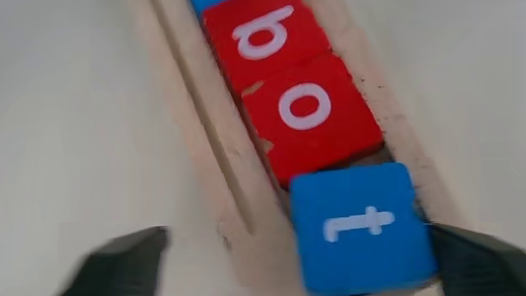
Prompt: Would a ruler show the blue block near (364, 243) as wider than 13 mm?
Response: Yes.

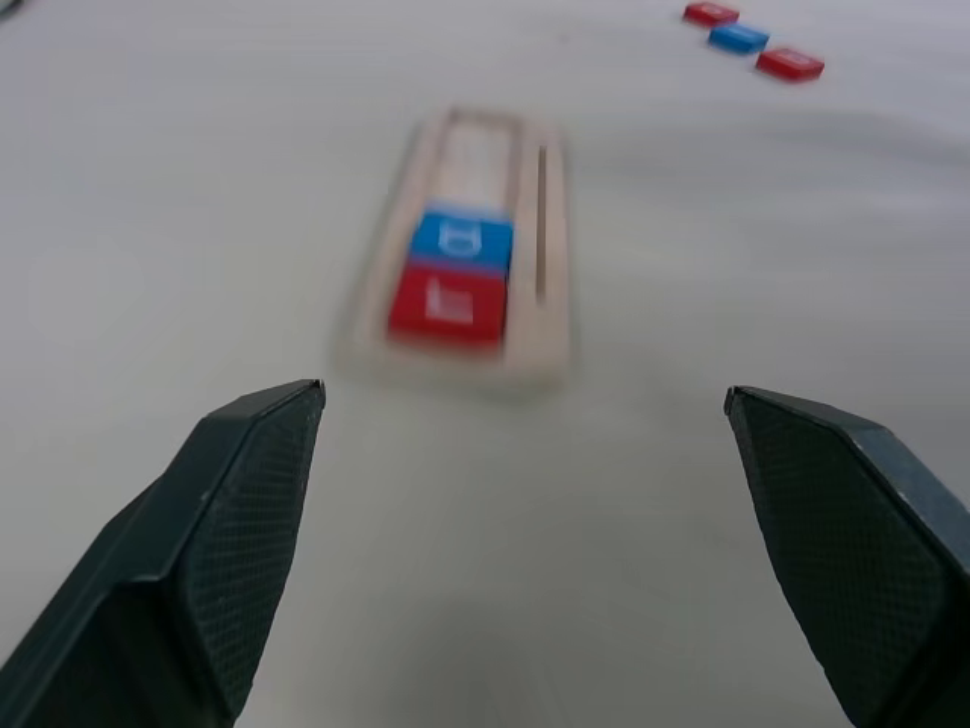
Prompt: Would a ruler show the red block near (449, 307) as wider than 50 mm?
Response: No.

